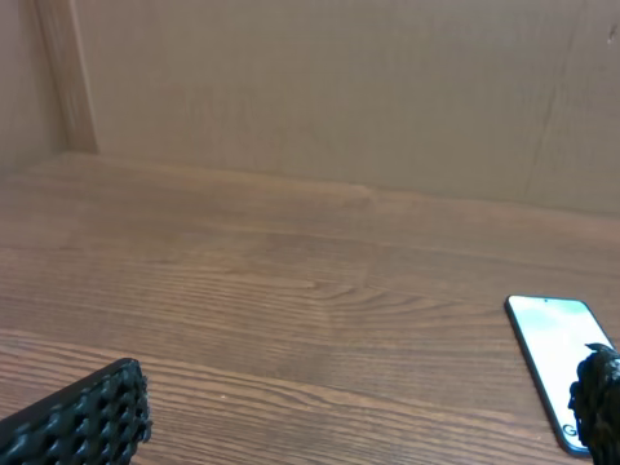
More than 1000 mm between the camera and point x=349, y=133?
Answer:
no
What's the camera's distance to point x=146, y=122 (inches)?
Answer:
approx. 26.3 in
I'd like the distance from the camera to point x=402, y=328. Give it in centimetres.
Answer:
approx. 35.5 cm
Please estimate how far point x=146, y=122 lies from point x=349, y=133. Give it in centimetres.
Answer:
approx. 31.5 cm
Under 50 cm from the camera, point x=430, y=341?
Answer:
yes
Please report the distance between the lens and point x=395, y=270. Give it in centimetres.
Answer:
approx. 43.1 cm
